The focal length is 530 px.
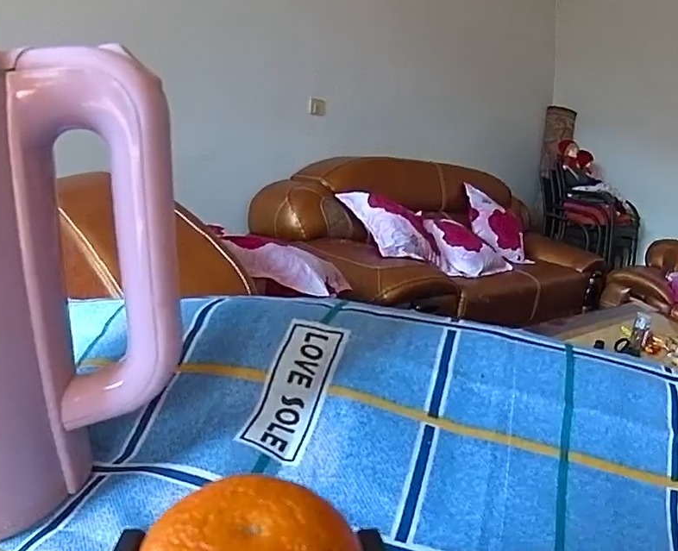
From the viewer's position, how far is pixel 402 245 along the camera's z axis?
2204mm

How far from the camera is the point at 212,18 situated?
2188 millimetres

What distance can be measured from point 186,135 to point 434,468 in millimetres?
2240

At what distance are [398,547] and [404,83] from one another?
314.8 cm

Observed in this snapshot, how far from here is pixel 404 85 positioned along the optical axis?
10.038 ft

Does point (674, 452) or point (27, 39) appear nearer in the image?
point (674, 452)

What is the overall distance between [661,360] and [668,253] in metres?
2.235

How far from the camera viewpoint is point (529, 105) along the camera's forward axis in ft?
13.102

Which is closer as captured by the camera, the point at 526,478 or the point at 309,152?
the point at 526,478

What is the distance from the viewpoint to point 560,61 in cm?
413.2

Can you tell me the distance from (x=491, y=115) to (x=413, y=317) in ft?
12.187

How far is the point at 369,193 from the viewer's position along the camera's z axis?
2613 mm

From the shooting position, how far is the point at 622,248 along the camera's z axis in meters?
3.643

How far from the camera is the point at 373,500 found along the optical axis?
23.5 centimetres

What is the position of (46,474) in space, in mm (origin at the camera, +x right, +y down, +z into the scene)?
(-136, 88, 205)

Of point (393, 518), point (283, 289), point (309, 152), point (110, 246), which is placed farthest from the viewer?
point (309, 152)

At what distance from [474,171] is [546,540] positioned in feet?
10.817

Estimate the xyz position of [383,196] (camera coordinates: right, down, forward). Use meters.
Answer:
(0.229, -0.407, 2.664)

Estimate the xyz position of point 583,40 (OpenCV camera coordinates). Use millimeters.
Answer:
(2149, -2143, 3935)

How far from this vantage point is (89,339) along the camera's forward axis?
0.343 meters

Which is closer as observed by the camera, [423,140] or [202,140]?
[202,140]

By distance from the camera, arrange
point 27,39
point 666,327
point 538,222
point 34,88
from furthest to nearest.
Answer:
point 538,222, point 666,327, point 27,39, point 34,88

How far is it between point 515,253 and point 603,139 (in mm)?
1891
